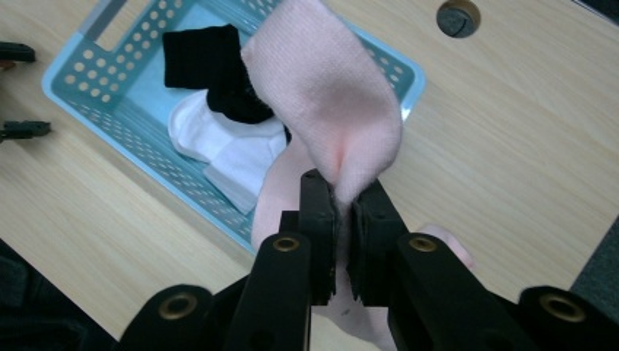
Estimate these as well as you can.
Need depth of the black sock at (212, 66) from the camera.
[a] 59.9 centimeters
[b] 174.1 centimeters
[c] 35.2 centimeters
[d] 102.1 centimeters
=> c
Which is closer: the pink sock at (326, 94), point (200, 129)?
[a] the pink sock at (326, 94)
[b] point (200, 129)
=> a
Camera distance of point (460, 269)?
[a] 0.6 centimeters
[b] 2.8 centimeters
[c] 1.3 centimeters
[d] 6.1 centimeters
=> d
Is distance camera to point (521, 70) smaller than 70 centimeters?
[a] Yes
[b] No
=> a
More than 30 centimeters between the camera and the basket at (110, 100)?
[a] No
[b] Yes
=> b
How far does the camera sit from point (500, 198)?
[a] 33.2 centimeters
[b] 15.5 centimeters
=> a
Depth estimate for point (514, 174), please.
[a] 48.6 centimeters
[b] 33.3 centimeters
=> b
